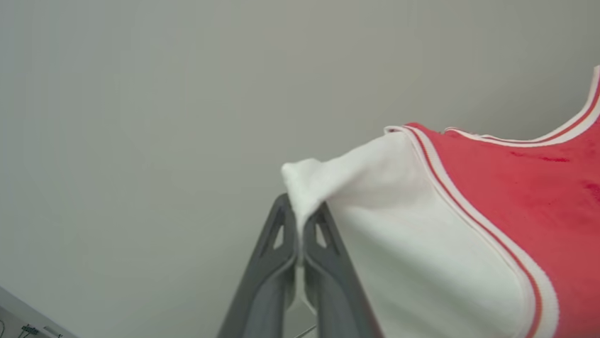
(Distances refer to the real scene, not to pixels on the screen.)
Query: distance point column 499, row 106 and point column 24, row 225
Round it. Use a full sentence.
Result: The direct distance between point column 499, row 106 and point column 24, row 225 works out to 76 centimeters.
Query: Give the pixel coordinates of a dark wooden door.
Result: I can't see the dark wooden door here.
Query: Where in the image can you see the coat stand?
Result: I don't see any coat stand in this image.
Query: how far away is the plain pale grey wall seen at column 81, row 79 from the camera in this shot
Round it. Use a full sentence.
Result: The depth of the plain pale grey wall seen at column 81, row 79 is 38 centimeters.
